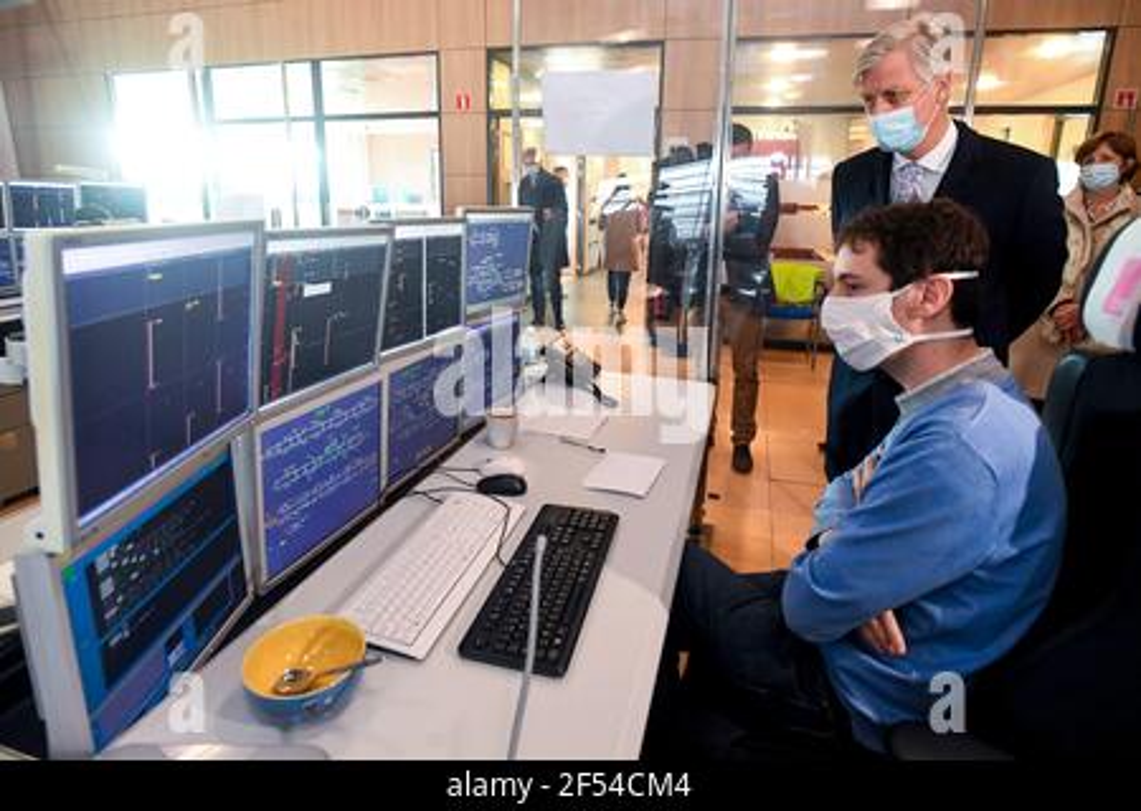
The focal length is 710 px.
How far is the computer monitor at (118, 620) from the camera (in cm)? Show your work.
Edge pixels: (228, 446), (50, 754)
True span ≈ 40.3 cm
Span in pixels = √((228 - 50)² + (754 - 446)²) = 356 px
Distance from the camera = focal length · true span / span in pixels = 710 · 40.3 / 356 = 80.4 cm
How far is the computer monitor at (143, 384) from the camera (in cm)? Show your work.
Edge pixels: (64, 228), (64, 549)
True span ≈ 34.2 cm
Span in pixels = 549 - 228 = 321 px
Distance from the camera = focal length · true span / span in pixels = 710 · 34.2 / 321 = 75.6 cm
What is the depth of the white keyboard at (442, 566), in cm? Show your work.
Edge pixels: (505, 501), (370, 645)
True span ≈ 32.4 cm
Span in pixels = √((505 - 370)² + (645 - 501)²) = 197 px
Distance from the camera = focal length · true span / span in pixels = 710 · 32.4 / 197 = 116.8 cm
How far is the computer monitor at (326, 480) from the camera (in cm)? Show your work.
Edge pixels: (379, 378), (265, 585)
True span ≈ 40.3 cm
Span in pixels = √((379 - 265)² + (585 - 378)²) = 236 px
Distance from the camera = focal length · true span / span in pixels = 710 · 40.3 / 236 = 121.2 cm
